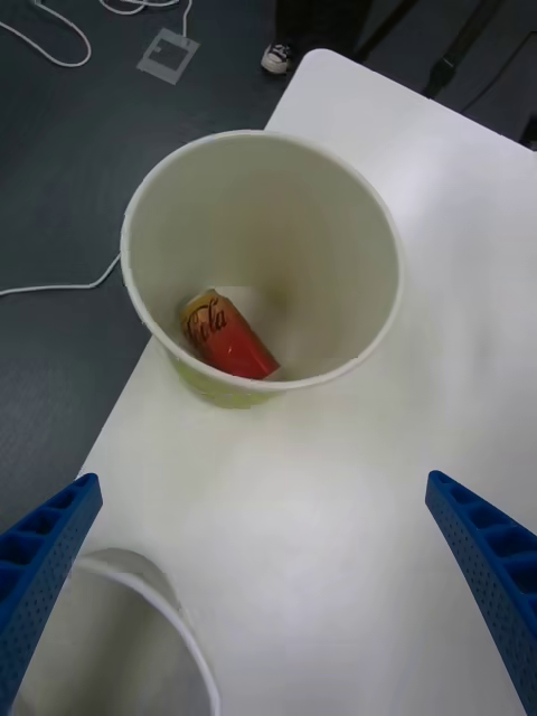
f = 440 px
### Give the 3D distance separating the spot at (175, 192) and the spot at (50, 322). I need it in mm. Answer in JSON.
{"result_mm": 1063}

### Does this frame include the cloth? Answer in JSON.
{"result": false}

### Where in the image do you see the green bin, and how far from the camera (in mm)? Answer in JSON.
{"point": [370, 242], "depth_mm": 367}

